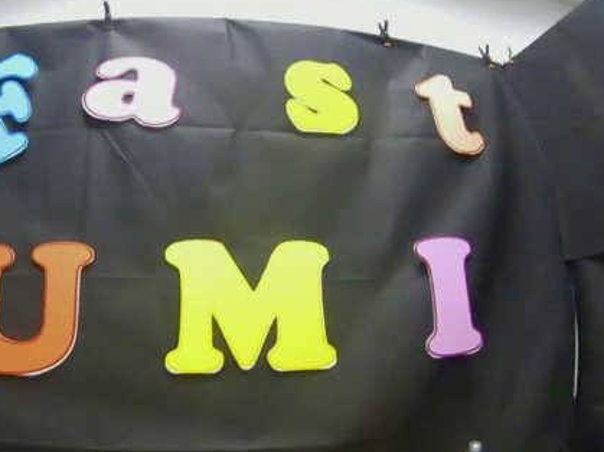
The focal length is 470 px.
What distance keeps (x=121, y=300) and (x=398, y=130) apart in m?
0.77

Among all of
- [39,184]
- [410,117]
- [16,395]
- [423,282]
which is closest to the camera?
[16,395]

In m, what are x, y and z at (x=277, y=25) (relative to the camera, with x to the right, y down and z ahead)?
(-0.015, -0.612, 1.148)

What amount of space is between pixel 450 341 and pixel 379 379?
18.9cm

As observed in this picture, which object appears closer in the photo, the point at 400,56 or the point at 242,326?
the point at 242,326

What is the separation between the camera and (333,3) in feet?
5.06

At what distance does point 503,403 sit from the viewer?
3.016 feet

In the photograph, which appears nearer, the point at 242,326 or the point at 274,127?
the point at 242,326

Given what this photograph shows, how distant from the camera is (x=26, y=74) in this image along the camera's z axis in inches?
35.33

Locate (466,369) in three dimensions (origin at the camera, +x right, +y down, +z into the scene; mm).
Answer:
(384, 323, 932)

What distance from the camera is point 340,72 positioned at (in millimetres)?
1128

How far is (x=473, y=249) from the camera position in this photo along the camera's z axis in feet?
3.32

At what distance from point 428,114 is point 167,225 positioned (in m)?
0.73

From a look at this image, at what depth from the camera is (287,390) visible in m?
0.82

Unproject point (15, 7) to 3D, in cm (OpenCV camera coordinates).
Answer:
(-98.3, -104.5, 137.6)

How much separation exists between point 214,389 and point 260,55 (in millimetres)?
884

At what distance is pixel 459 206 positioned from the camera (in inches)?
40.87

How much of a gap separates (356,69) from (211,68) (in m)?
0.38

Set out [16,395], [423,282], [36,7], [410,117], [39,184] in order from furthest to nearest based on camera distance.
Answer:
[36,7]
[410,117]
[423,282]
[39,184]
[16,395]

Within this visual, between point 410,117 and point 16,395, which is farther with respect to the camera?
point 410,117

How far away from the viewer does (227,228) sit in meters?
0.91

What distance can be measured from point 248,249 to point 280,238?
71 millimetres

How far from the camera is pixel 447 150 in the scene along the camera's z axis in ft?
3.58
